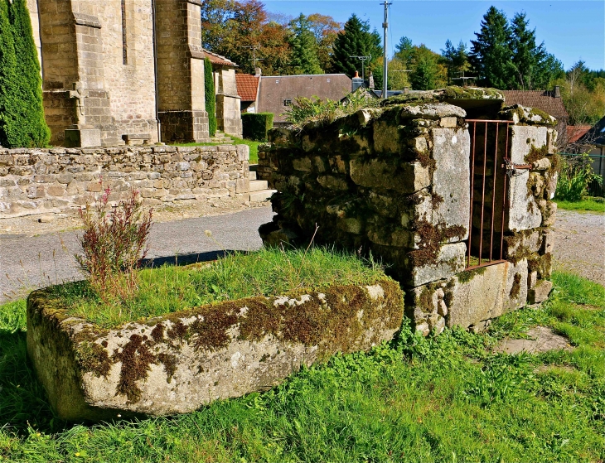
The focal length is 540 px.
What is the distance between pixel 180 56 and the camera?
69.5 feet

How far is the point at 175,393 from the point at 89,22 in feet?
51.9

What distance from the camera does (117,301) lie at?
10.6 ft

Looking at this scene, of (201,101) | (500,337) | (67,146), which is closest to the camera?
(500,337)

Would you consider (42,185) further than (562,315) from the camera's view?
Yes

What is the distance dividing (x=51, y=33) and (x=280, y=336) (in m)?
16.1

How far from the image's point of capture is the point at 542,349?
4.17 meters

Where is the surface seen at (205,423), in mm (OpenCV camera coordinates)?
(-522, 1040, 2910)

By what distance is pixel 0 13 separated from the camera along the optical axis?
14.2 meters

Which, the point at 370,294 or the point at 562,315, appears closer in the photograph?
the point at 370,294

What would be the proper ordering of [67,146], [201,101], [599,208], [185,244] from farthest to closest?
1. [201,101]
2. [67,146]
3. [599,208]
4. [185,244]

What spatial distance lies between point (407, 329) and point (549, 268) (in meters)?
2.12

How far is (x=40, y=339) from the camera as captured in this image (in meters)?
3.26

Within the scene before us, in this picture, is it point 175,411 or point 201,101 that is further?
point 201,101

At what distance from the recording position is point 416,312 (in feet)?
13.0

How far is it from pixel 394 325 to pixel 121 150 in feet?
28.8

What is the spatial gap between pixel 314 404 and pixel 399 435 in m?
0.50

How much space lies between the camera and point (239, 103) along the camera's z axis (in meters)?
30.3

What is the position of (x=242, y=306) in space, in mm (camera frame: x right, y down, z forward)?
(-353, 444, 3164)

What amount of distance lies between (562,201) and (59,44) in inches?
590

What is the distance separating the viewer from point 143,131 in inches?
811

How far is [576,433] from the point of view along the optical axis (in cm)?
306

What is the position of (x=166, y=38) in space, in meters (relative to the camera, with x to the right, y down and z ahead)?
(-5.35, -7.58, 21.11)
